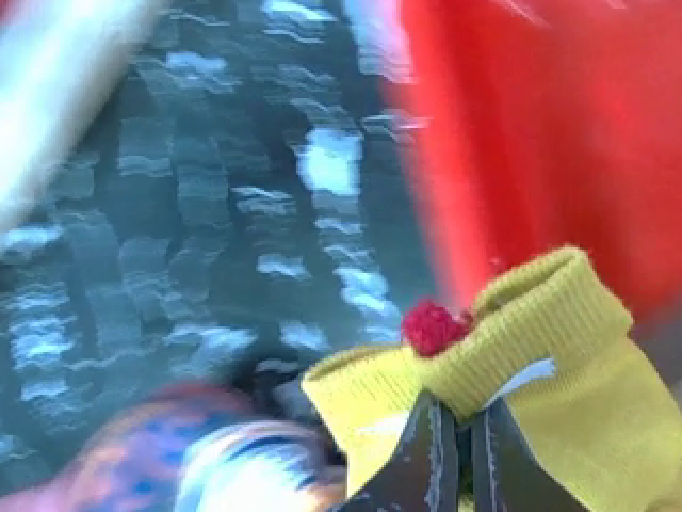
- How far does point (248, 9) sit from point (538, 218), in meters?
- 0.172 m
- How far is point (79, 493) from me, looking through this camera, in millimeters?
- 364 mm
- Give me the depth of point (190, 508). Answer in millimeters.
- 354 mm
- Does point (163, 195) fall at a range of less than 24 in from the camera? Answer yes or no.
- yes
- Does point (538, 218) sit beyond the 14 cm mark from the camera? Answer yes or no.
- yes
